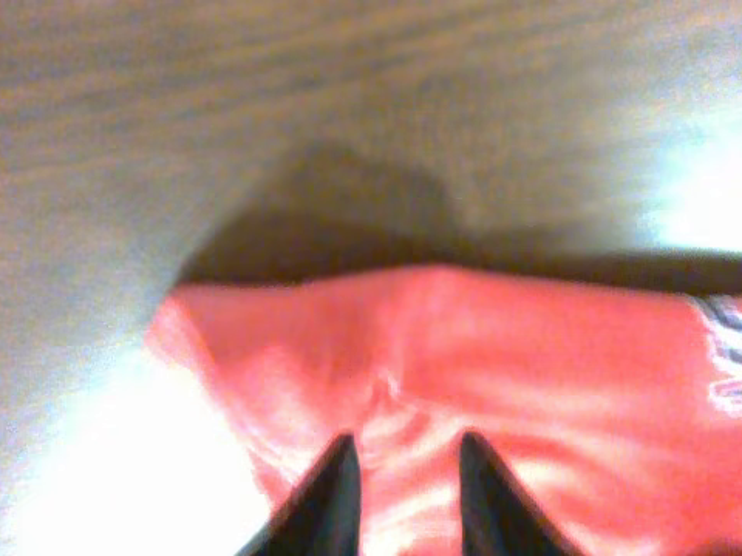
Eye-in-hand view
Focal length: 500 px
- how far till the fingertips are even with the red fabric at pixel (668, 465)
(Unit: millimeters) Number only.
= 65
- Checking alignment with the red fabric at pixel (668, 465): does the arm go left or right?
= right
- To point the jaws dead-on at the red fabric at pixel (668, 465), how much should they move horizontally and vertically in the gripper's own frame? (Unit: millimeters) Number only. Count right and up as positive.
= (96, -72)
